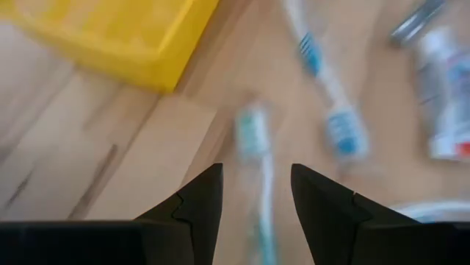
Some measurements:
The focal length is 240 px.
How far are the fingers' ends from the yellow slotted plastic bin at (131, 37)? 15.6 centimetres in a straight line.
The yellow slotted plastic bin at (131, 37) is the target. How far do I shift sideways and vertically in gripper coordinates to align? Shift 9.5 centimetres left and 6.3 centimetres up.
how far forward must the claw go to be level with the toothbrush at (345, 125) Approx. 5.9 centimetres.
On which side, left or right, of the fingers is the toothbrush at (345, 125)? I'd say right.
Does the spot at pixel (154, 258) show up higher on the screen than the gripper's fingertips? No.
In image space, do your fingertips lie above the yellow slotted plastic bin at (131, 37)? No.
